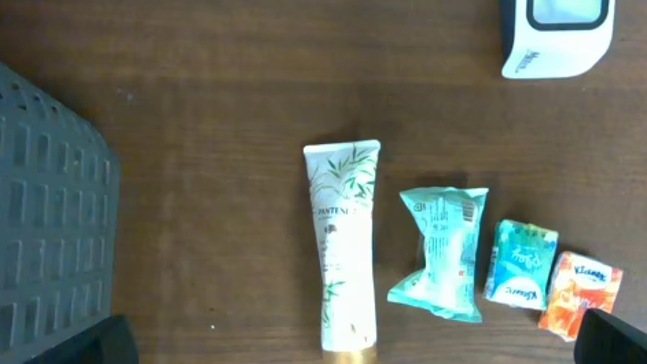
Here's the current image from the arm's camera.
Prompt: Which direction, as seen by the camera, would carry the orange-and-white tissue pack away from the teal pouch rather than toward it: left or right? Format: JSON
Response: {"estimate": "right"}

Prompt: Passing an item from the spot of the teal pouch to the spot of the orange-and-white tissue pack, which image direction does it move: right or left? Format: JSON
Response: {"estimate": "right"}

